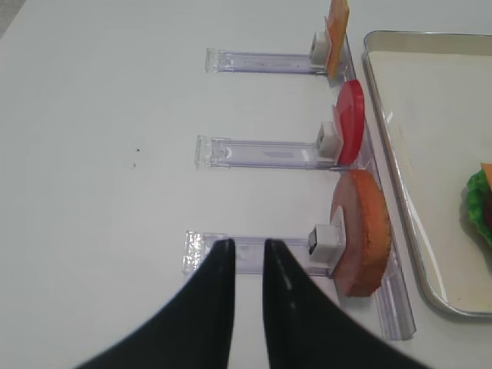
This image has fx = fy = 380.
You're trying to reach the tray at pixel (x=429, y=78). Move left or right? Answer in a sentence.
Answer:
With the gripper as reference, the tray at pixel (x=429, y=78) sits to the right.
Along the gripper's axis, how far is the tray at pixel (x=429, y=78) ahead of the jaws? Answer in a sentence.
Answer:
The tray at pixel (x=429, y=78) lies ahead of the gripper tips, along the gripper axis, by 15.1 in.
